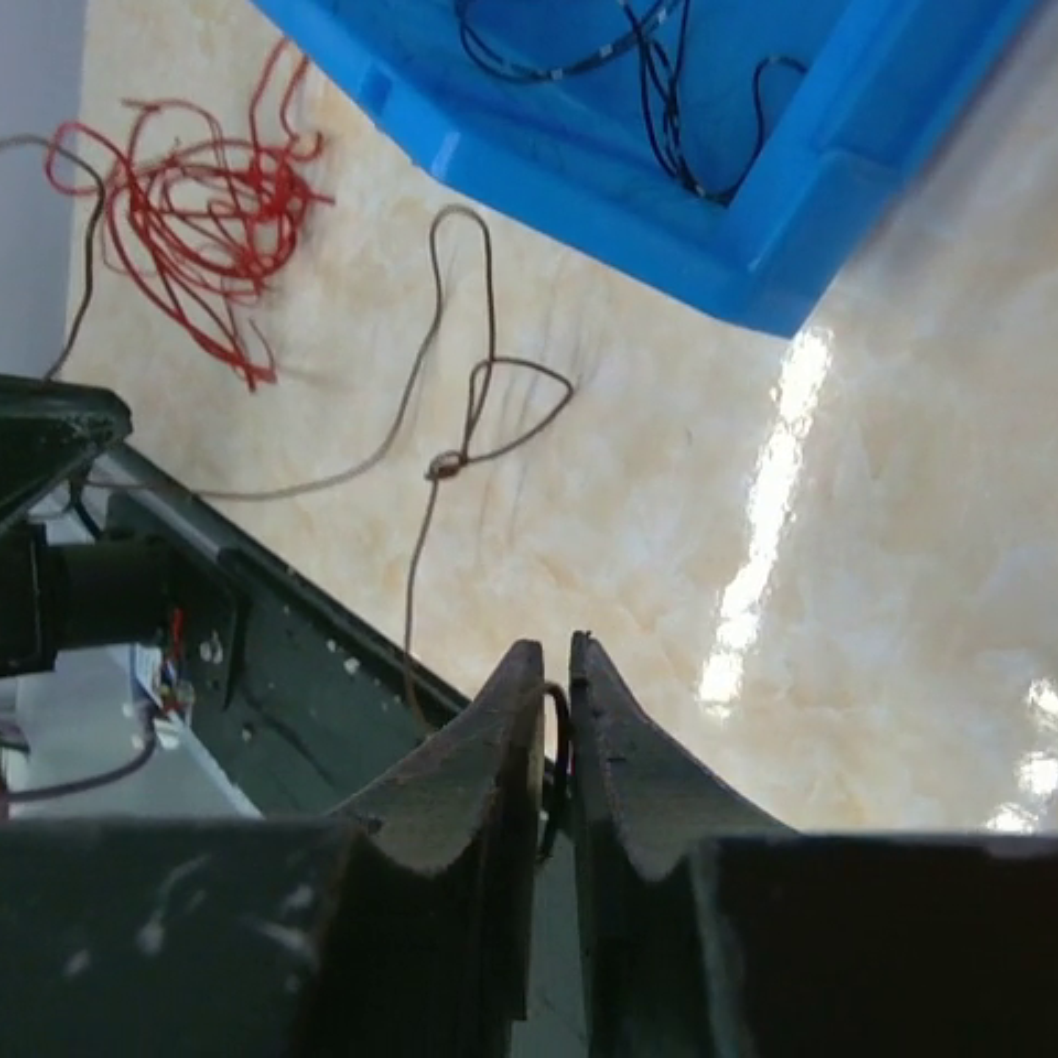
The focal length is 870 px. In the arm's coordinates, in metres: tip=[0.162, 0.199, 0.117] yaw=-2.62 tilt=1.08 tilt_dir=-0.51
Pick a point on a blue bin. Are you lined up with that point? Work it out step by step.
Blue bin: pixel (812, 188)
Where the gripper would land if it went straight down: (849, 610)
Offset right in the picture: about 0.019 m (measured parallel to the ground, though from here the point appears left of the landing spot)
Offset up in the picture: about 0.091 m
Picture right, in the arm's axes = (cos(yaw), sin(yaw)) = (cos(-2.62), sin(-2.62)) = (-0.867, -0.498)
Picture up, in the arm's axes = (-sin(yaw), cos(yaw)) = (0.498, -0.867)
Move = offset right * picture right + offset up * picture up = 0.019 * (-0.867, -0.498) + 0.091 * (0.498, -0.867) = (0.029, -0.088) m
Goal = tip + move = (0.162, 0.199) + (0.029, -0.088) = (0.191, 0.111) m
Distance to move = sqrt(0.029^2 + (-0.088)^2) = 0.093 m
Lined up (within 0.02 m)? 0.093 >= 0.02, so no
